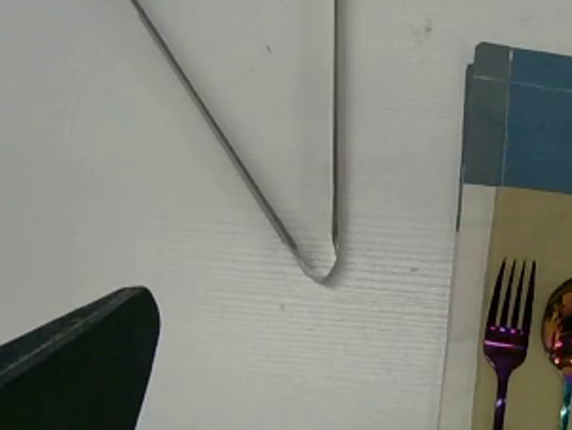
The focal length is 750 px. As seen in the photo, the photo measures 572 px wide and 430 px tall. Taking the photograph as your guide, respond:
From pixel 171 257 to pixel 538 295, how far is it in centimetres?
20.2

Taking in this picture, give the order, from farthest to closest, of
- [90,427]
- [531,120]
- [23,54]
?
[23,54]
[531,120]
[90,427]

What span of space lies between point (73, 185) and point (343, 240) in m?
0.158

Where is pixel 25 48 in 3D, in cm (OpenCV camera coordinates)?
(-15.3, -10.0, 47.3)

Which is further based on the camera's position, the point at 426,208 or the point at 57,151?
the point at 57,151

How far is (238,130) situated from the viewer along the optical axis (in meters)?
0.438

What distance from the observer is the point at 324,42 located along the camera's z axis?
17.46 inches

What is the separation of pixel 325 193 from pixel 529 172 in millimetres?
115

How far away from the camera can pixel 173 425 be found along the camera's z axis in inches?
15.88

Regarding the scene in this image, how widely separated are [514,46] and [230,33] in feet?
0.553

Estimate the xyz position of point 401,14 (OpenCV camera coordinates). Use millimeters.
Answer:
(70, -120, 440)

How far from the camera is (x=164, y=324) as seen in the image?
41.8 cm

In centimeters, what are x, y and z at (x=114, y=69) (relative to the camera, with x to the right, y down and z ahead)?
(-9.9, -8.6, 46.0)

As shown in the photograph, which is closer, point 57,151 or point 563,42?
point 563,42

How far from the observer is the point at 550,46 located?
1.377 ft

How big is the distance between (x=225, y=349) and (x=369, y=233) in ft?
0.328

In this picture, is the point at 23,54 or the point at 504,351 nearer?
the point at 504,351

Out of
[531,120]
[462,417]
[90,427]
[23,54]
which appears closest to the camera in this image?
[90,427]

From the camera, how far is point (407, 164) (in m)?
0.417

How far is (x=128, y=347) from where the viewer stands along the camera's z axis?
14.3 cm

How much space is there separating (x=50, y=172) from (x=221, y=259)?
11.4 centimetres

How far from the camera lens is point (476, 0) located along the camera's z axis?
434 mm

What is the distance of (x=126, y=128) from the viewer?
450mm
